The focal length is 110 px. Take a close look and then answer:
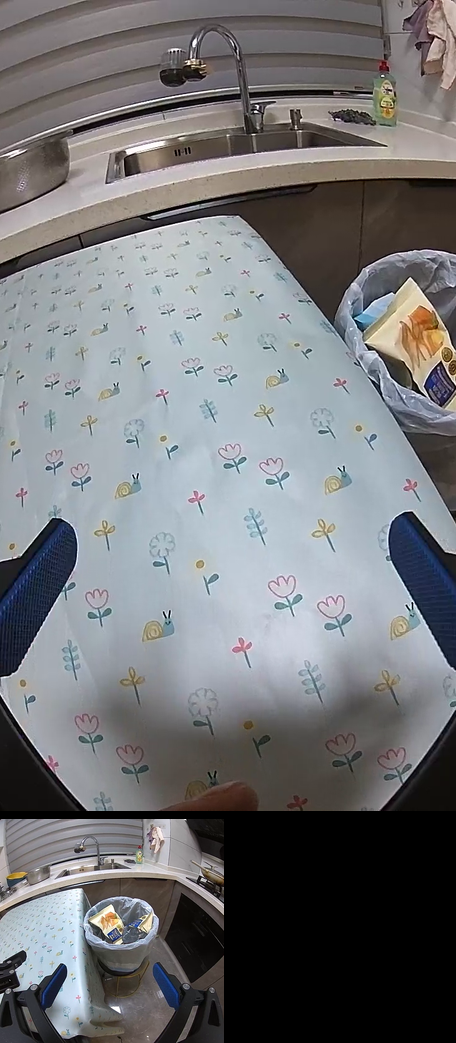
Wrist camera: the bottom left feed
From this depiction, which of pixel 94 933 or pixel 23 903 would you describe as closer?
pixel 94 933

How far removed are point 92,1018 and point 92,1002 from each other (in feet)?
0.152

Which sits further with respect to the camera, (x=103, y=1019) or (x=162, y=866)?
(x=162, y=866)

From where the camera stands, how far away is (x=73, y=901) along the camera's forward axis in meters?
0.456

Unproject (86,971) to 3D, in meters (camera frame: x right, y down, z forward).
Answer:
(-0.060, 0.092, 0.227)

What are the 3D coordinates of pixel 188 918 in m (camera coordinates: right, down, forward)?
(0.634, -0.106, 0.715)

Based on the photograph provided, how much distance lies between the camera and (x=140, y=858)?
0.926 metres

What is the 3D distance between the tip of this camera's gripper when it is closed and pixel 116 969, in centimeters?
27.8

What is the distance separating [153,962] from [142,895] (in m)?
0.676

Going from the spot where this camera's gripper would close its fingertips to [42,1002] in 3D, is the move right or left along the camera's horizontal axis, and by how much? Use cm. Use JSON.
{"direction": "left", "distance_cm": 5.0}

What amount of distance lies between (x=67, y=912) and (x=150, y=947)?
33.3cm

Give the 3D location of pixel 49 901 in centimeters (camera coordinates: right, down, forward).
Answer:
(-33.6, -16.3, 49.4)

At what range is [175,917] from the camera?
2.860ft

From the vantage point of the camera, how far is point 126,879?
2.178ft

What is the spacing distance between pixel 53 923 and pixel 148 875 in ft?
2.223

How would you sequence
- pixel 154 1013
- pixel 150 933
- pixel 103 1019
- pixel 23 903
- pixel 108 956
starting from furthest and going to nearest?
1. pixel 154 1013
2. pixel 23 903
3. pixel 108 956
4. pixel 150 933
5. pixel 103 1019

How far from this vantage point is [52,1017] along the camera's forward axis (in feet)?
0.436

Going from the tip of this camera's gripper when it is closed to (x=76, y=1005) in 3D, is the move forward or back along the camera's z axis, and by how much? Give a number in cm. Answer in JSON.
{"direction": "forward", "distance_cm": 3.2}

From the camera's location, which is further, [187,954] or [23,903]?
[187,954]

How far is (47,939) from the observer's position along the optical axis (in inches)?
11.29

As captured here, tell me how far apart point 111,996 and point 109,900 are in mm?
781

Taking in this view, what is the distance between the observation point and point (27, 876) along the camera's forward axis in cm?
58.4

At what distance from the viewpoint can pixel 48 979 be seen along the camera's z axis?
0.076 meters

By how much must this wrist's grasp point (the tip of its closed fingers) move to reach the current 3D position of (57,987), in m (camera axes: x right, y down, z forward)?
(-0.051, 0.012, -0.046)

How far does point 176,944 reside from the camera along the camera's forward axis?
3.037ft

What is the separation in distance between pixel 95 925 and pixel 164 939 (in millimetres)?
1029

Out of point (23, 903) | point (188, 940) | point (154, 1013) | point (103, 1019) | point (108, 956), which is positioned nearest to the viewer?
point (103, 1019)
